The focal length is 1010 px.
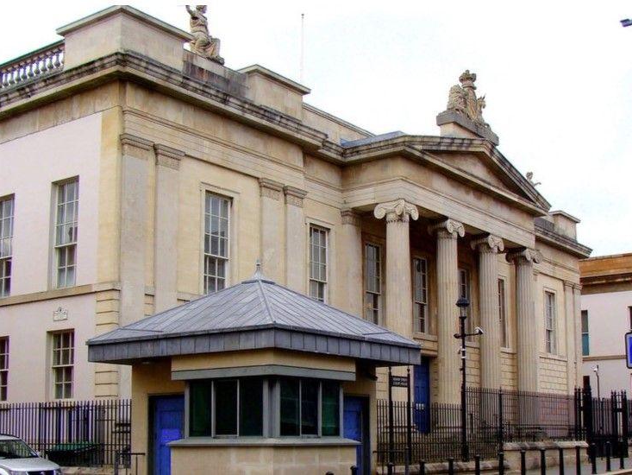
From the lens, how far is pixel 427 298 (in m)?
38.7

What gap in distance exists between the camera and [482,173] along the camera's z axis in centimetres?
3833

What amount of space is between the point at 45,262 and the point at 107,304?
299cm

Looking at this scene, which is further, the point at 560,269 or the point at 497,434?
the point at 560,269

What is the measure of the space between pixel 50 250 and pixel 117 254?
2.73 metres

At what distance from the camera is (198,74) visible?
2918cm

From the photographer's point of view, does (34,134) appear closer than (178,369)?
No

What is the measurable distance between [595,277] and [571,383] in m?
12.4

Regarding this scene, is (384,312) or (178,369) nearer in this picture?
(178,369)

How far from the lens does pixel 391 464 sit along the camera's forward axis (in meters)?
25.0

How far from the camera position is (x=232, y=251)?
98.0 feet

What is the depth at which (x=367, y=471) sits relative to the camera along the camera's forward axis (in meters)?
20.1

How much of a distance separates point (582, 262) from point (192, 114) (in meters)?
40.1

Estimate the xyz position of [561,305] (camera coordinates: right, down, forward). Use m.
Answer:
(12.44, 3.43, 51.06)

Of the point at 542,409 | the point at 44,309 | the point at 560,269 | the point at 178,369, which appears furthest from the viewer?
the point at 560,269

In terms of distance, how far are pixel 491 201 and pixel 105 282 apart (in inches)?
713

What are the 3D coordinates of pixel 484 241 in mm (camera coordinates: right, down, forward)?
(6424, 148, 38608)

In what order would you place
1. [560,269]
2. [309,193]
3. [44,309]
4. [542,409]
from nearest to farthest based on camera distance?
[44,309], [309,193], [542,409], [560,269]

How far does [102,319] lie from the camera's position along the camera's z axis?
25.6 metres

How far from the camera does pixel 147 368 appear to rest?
18.5 metres

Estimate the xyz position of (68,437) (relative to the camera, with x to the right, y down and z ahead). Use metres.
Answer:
(-6.13, 4.95, 25.23)

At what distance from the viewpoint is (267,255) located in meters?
30.9

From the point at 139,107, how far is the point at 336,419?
40.4 feet
